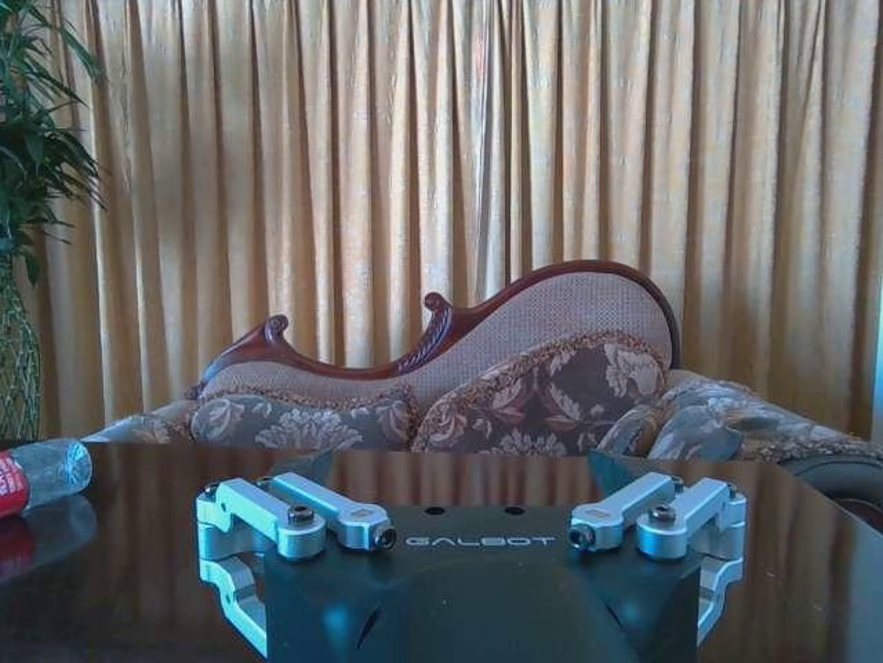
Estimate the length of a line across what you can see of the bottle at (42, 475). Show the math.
Actual size ~ 5.6 cm
Opposite edges: (33, 444), (49, 500)
Size in pixels = sqrt((49 - 33)**2 + (500 - 444)**2) = 58 px
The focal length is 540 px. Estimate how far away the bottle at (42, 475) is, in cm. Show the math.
Distance = focal length * actual size / size in pixels = 540 * 5.6 / 58 = 52.1 cm
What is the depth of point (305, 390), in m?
1.807
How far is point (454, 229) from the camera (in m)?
2.333
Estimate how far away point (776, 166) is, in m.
2.214
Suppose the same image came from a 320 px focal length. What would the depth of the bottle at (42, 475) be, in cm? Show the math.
Distance = focal length * actual size / size in pixels = 320 * 5.6 / 58 = 30.9 cm
